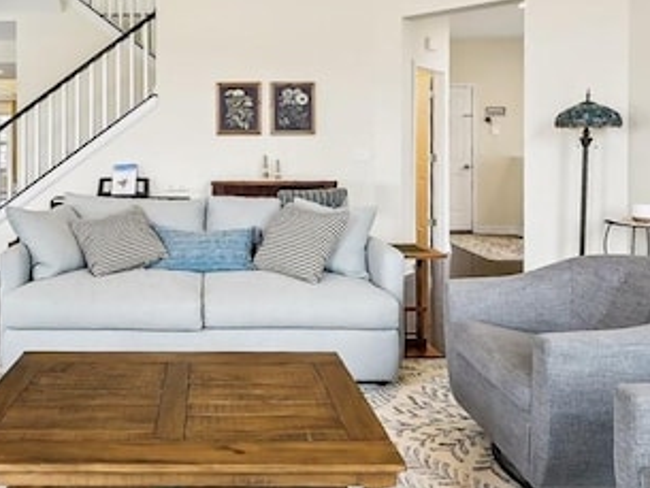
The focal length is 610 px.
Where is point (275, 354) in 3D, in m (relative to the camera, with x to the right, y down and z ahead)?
(-0.20, 0.41, 2.39)

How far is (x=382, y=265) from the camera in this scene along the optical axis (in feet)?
11.6

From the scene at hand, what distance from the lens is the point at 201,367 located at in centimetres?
218

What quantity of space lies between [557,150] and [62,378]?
4.06 meters

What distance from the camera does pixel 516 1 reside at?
4960mm

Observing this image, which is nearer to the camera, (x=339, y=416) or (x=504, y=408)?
(x=339, y=416)

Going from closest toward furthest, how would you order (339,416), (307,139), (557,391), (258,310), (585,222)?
(339,416) < (557,391) < (258,310) < (585,222) < (307,139)

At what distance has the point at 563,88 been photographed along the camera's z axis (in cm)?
479

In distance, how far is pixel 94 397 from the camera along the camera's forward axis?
6.09 ft

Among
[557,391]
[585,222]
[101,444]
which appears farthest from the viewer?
[585,222]

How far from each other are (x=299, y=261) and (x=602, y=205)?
8.23ft

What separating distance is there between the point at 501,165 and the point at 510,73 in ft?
4.45

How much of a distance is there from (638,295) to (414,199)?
3.50 m

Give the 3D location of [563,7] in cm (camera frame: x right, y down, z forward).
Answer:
(173, -178, 471)

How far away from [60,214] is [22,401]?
1.98 metres

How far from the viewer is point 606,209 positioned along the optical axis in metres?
4.81

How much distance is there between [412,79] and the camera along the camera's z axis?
19.2 feet

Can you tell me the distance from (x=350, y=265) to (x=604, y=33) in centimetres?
264

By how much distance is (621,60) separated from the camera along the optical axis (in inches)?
181

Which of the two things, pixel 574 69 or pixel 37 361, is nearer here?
pixel 37 361

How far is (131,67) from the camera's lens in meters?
6.22

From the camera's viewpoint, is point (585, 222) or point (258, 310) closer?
point (258, 310)

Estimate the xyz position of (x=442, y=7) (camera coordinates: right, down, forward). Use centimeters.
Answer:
(99, -206, 529)
